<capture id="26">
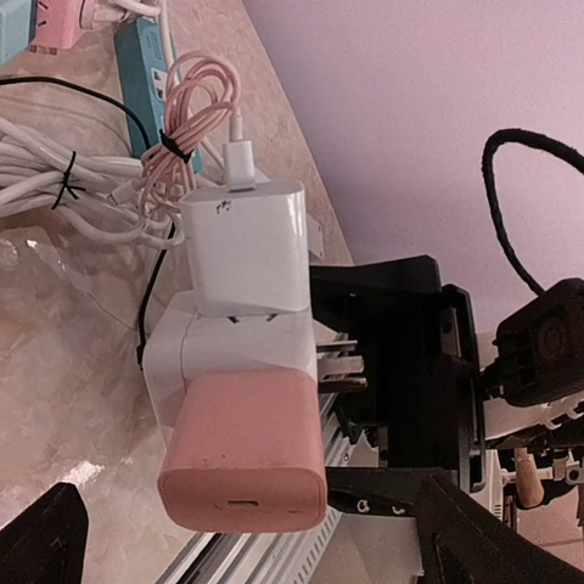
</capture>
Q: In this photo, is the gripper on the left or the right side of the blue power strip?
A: Right.
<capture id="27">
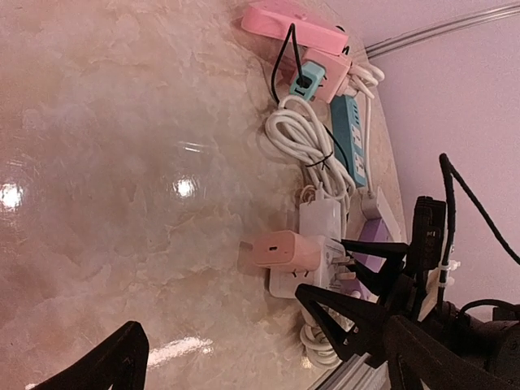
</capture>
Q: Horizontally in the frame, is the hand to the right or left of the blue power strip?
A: Left.
